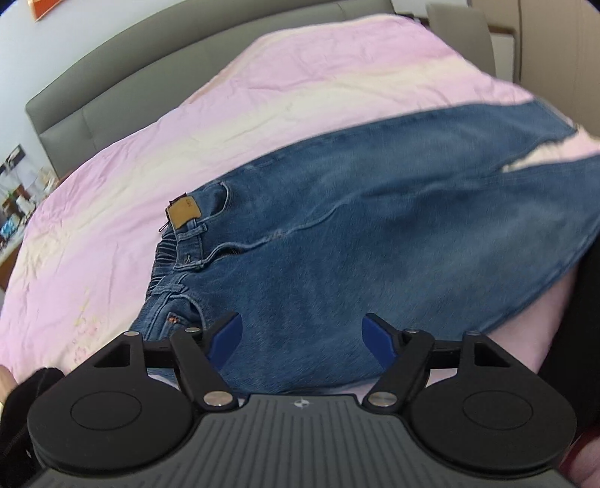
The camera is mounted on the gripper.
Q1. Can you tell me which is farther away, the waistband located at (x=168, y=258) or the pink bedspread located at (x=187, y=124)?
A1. the pink bedspread

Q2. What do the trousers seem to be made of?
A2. Blue denim

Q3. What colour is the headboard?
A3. Grey

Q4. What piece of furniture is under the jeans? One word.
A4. Bed

